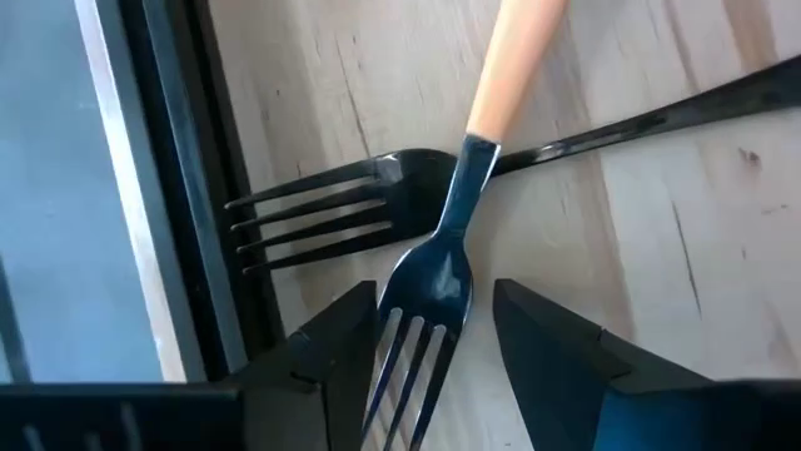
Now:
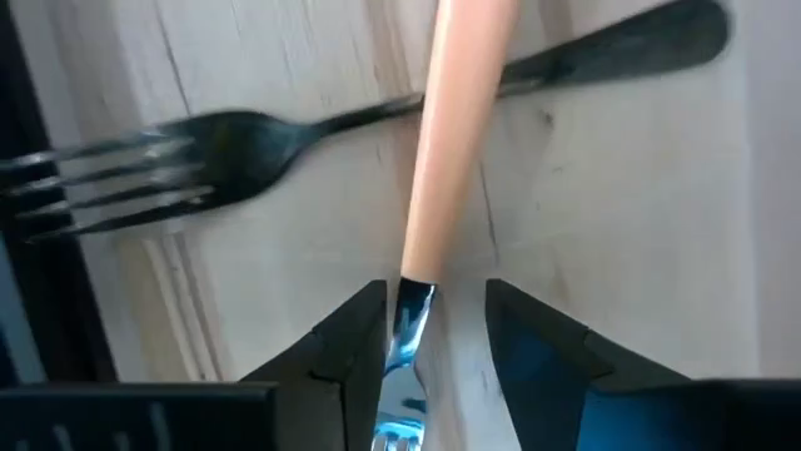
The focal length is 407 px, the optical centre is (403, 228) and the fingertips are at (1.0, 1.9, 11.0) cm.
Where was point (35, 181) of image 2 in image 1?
[241, 221]
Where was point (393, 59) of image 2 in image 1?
[575, 109]
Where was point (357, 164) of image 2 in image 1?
[535, 207]
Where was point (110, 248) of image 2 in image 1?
[293, 281]
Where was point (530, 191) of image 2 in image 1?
[736, 234]
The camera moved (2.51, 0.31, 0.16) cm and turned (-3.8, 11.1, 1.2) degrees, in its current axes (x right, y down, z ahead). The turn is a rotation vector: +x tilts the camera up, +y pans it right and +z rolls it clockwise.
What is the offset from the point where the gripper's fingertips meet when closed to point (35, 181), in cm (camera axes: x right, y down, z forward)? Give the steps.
In image 1: (241, 221)
Lens distortion: small
With the camera's turn undone = (241, 221) rotated by (3.8, -11.1, -1.2) degrees = (139, 196)
Disparity in x = 139 - 35 = 104 px
Pixels from centre = 139 - 403 = -264 px
Depth = (focal length * move right - pixels from centre * move ahead) / disparity = (407 * 2.51 - (-264) * 0.16) / 104 = (1021.57 - (-42.24)) / 104 = 1063.81 / 104 = 10.2 cm
Right of the camera = (x - centre x) * depth / focal length = (35 - 403) * 10.2 / 407 = -9.2 cm
Down from the camera = (y - centre y) * depth / focal length = (181 - 228) * 10.2 / 407 = -1.2 cm
Offset = (right, down, depth) - fingertips = (-9.2, -1.2, 10.2) - (1.0, 1.9, 11.0) = (-10.2, -3.1, -0.8) cm
Between the fingers? no
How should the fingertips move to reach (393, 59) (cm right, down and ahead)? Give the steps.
In image 1: (575, 109)
Lens distortion: small
With the camera's turn undone = (575, 109) rotated by (3.8, -11.1, -1.2) degrees = (488, 84)
Disparity in x = 488 - 393 = 95 px
Pixels from centre = 488 - 403 = 85 px
Depth = (focal length * move right - pixels from centre * move ahead) / disparity = (407 * 2.51 - 85 * 0.16) / 95 = (1021.57 - 13.6) / 95 = 1007.97 / 95 = 10.6 cm
Right of the camera = (x - centre x) * depth / focal length = (393 - 403) * 10.6 / 407 = -0.3 cm
Down from the camera = (y - centre y) * depth / focal length = (59 - 228) * 10.6 / 407 = -4.4 cm
Offset = (right, down, depth) - fingertips = (-0.3, -4.4, 10.6) - (1.0, 1.9, 11.0) = (-1.3, -6.3, -0.4) cm
Between the fingers? no
